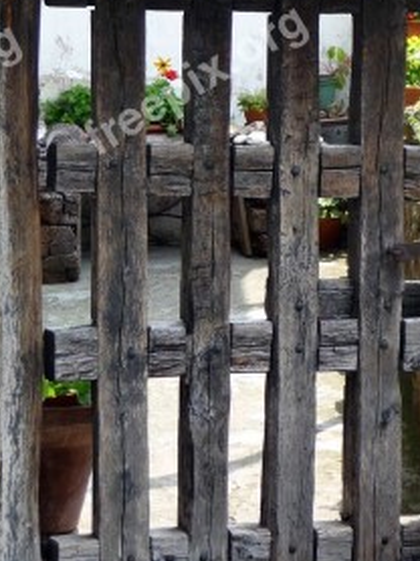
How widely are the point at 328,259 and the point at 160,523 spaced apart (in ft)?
13.3

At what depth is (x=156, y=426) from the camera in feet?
25.1

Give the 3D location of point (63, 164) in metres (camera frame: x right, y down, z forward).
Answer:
(-0.40, -0.32, 4.81)

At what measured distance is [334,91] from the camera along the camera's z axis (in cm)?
1139

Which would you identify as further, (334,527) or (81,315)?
(81,315)

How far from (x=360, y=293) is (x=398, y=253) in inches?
6.6

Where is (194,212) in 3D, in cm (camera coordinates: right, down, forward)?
(-4, -19, 499)

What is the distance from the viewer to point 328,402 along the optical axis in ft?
26.6

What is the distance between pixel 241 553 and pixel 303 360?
600 millimetres

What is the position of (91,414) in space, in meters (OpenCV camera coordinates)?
(-0.34, 0.39, 5.12)

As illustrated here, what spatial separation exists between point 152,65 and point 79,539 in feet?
22.4

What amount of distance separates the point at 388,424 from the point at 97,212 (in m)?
1.14

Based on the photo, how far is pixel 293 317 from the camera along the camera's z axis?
5158 mm

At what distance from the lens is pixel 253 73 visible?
12.0 metres

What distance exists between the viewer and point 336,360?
17.1 feet

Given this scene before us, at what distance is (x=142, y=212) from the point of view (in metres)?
4.91

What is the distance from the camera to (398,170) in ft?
17.0

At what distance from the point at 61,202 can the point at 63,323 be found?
96cm

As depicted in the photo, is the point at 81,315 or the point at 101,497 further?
the point at 81,315

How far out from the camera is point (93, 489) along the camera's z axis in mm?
5094
